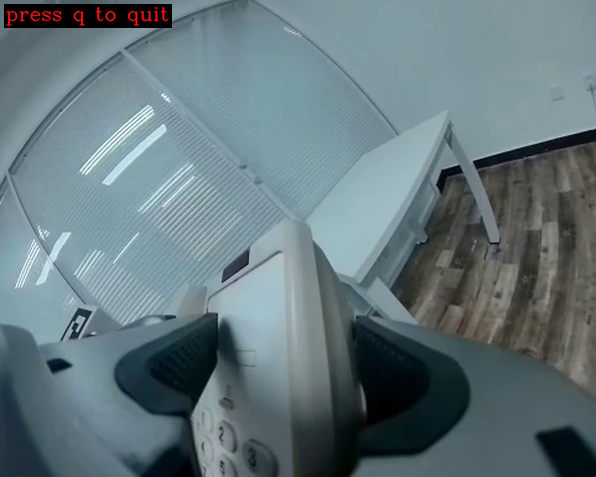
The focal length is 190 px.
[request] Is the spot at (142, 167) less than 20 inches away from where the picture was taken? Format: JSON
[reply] {"answer": false}
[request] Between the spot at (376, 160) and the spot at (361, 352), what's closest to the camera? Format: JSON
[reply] {"answer": "spot at (361, 352)"}
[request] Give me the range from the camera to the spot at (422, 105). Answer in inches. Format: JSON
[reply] {"answer_in": 37.5}
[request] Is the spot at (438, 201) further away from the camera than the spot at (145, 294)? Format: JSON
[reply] {"answer": true}
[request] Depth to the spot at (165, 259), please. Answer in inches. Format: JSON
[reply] {"answer_in": 30.6}
